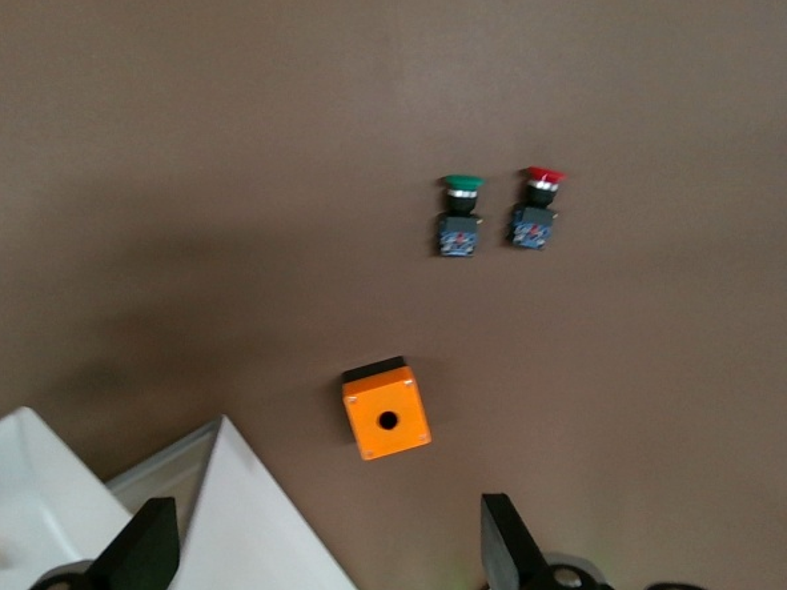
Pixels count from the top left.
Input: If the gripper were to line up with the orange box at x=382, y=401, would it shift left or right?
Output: My answer: right.
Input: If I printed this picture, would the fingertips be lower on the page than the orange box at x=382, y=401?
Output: Yes.
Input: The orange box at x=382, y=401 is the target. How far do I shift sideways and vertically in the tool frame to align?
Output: It's 33 mm to the right and 68 mm down.
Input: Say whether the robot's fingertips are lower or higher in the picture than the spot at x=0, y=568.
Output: The robot's fingertips are higher in the picture.
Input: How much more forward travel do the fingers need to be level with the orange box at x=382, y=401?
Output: Approximately 353 mm.
